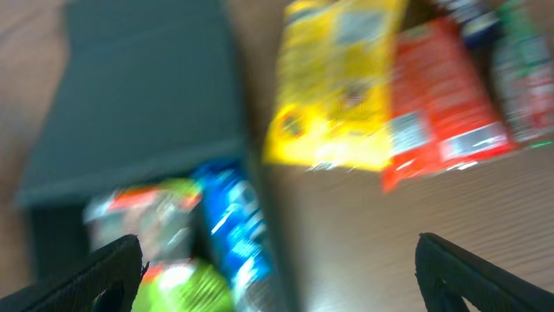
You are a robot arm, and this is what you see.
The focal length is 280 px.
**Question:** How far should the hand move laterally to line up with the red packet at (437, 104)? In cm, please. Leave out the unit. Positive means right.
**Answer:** +13.9

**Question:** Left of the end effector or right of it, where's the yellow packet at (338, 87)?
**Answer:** right

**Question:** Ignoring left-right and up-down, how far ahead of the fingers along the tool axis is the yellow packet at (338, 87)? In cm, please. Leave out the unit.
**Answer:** 17.8

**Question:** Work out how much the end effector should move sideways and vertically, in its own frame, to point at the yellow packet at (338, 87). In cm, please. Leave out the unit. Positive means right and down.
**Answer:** [+5.5, -2.3]

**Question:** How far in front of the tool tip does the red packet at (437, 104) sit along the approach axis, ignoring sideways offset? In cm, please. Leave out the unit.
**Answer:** 16.5

